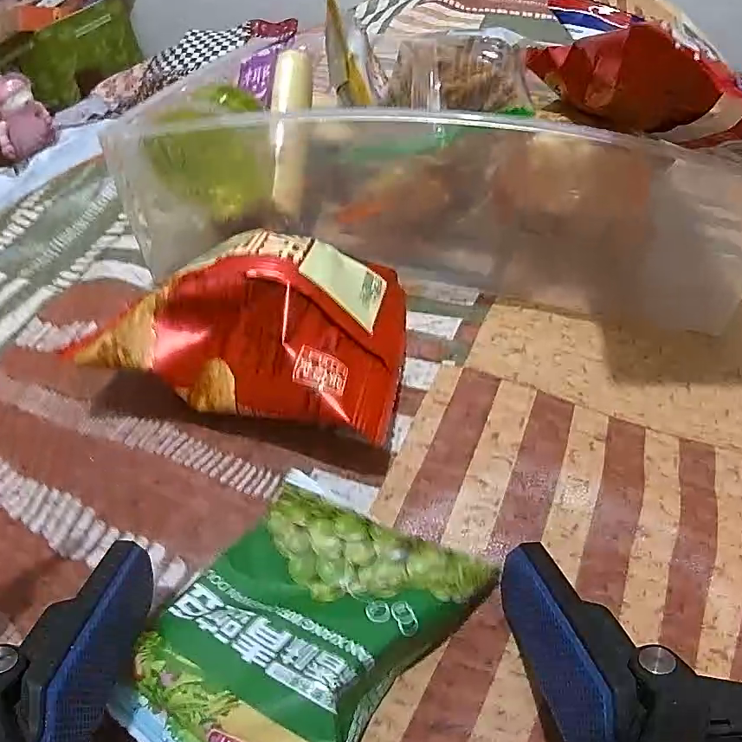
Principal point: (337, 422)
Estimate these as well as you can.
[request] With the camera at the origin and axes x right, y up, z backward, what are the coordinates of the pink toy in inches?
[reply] (-23.7, 23.0, -32.9)
